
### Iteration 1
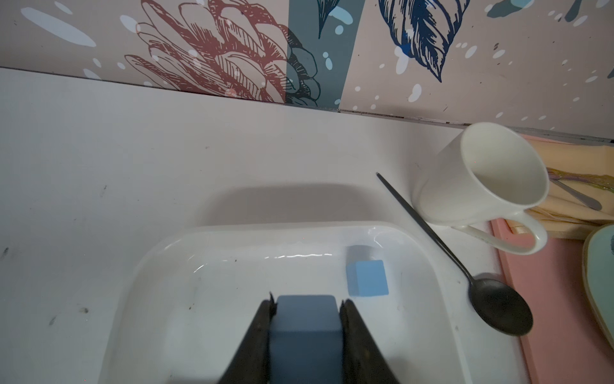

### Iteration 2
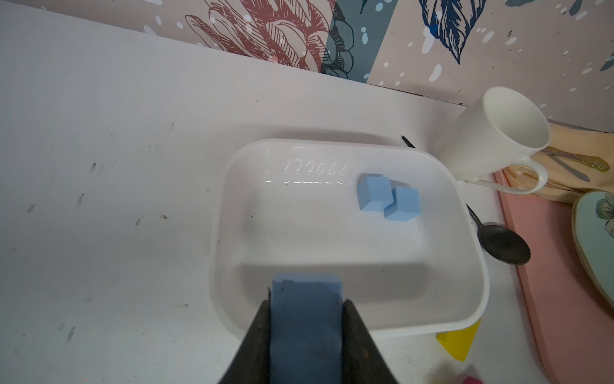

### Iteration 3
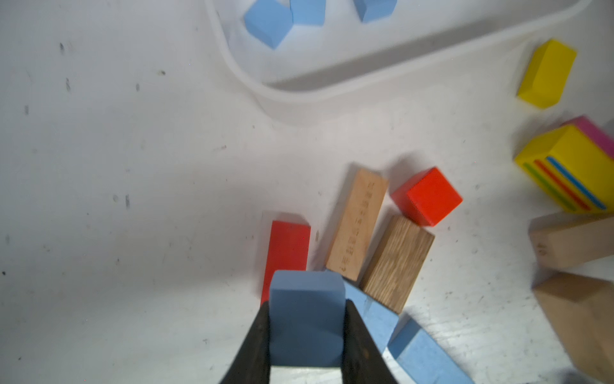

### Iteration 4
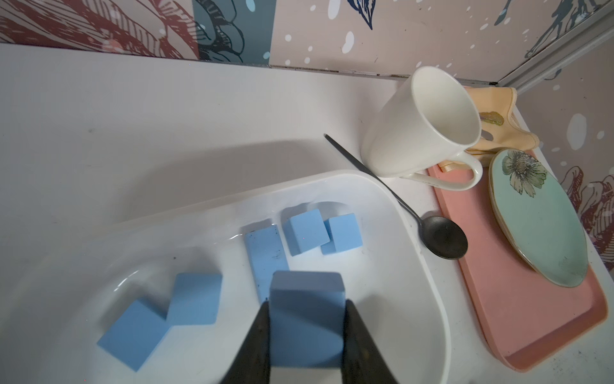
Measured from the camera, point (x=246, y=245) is 19 cm away.
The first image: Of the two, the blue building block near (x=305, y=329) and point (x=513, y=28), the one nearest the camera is the blue building block near (x=305, y=329).
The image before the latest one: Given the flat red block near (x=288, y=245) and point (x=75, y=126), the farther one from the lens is point (x=75, y=126).
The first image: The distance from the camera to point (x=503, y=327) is 22 cm.
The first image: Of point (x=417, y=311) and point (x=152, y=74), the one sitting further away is point (x=152, y=74).
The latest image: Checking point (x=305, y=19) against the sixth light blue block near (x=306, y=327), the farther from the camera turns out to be point (x=305, y=19).
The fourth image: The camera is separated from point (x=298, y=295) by 8 cm.
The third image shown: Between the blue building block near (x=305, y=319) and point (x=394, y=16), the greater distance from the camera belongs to point (x=394, y=16).
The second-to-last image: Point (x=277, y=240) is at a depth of 16 cm.
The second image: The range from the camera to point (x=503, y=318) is 25 cm.
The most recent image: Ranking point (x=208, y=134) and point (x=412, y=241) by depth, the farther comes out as point (x=208, y=134).
